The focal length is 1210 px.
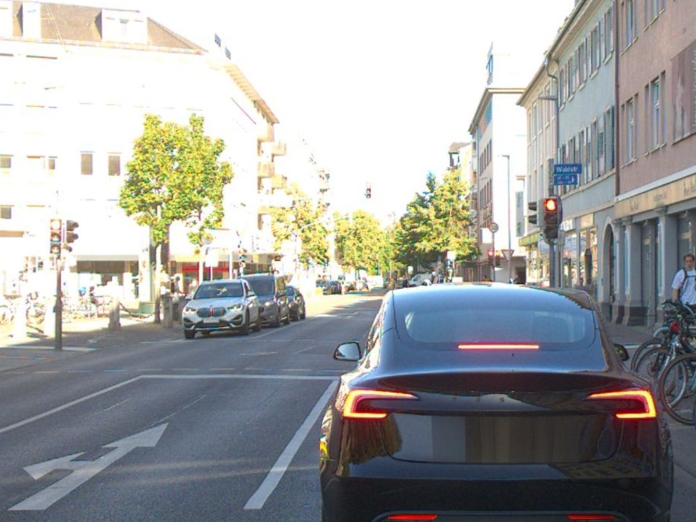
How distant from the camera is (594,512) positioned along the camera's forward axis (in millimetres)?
5603

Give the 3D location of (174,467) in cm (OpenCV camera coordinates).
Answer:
(-139, 159, 993)

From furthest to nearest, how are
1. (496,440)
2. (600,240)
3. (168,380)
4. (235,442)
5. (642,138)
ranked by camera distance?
(600,240) → (642,138) → (168,380) → (235,442) → (496,440)

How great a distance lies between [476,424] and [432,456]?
28cm

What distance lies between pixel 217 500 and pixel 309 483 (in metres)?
0.86

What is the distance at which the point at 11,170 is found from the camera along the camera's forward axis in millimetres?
81802

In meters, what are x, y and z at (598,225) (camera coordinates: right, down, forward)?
(9.05, -1.24, 43.41)

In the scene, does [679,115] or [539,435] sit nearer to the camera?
[539,435]

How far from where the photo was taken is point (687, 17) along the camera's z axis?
2944 centimetres

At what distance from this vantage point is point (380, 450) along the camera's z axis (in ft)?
18.9

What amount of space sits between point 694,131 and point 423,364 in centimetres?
2418

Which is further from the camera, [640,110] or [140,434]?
[640,110]

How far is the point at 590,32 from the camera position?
44918 millimetres

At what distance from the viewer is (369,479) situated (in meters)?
5.76

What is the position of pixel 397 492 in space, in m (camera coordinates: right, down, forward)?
(0.24, 1.03, 5.69)

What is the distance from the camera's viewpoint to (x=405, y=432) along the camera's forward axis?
5.72 metres

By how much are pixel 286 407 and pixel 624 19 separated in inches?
1075

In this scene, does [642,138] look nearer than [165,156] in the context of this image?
Yes

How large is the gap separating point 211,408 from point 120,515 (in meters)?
6.46

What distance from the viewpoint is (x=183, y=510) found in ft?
26.6

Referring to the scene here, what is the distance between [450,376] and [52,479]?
468 cm

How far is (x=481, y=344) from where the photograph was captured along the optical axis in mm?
5980

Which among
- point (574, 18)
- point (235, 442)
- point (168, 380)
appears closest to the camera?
point (235, 442)
